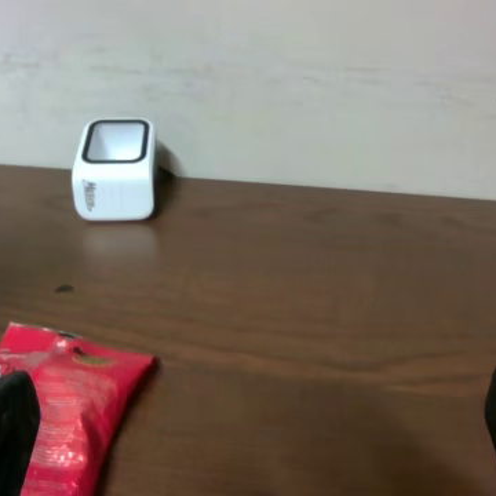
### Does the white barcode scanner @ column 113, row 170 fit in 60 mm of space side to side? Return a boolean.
False

